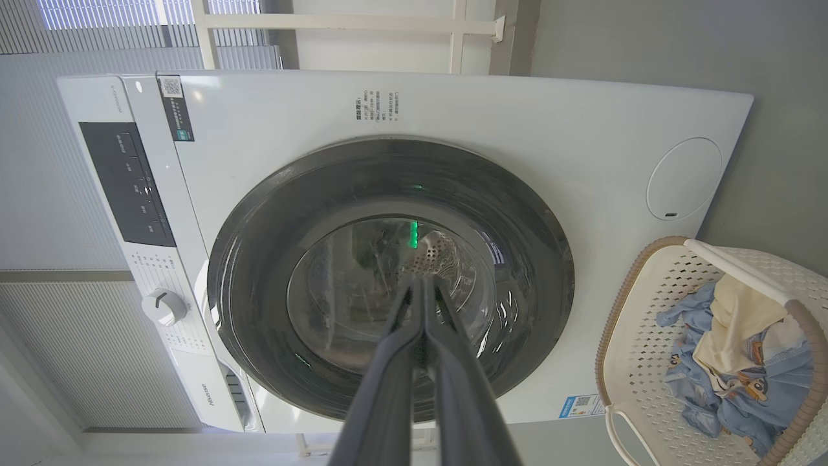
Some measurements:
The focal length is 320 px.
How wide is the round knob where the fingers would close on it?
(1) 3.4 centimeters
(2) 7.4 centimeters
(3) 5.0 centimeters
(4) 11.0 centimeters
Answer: (3)
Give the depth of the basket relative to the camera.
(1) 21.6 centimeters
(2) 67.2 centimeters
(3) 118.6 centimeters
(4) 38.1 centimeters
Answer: (4)
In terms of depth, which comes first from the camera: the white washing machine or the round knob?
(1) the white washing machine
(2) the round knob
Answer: (1)
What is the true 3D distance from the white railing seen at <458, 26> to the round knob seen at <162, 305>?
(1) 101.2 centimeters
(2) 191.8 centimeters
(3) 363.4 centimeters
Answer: (1)
